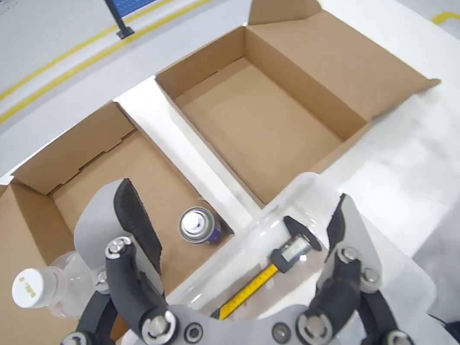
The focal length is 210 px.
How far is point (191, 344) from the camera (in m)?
0.056
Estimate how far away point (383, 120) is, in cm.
39.4
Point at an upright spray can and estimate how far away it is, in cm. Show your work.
Position in the image: (196, 226)
Endpoints: (200, 244), (201, 206)
Span in pixels = sqrt((201 - 200)^2 + (244 - 206)^2) = 38 px
Physical span ≈ 4.3 cm
Depth = focal length * physical span / span in pixels = 210 * 4.3 / 38 = 23.8 cm
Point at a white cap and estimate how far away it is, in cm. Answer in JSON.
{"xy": [48, 286], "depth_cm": 14.9}
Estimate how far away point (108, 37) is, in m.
1.767
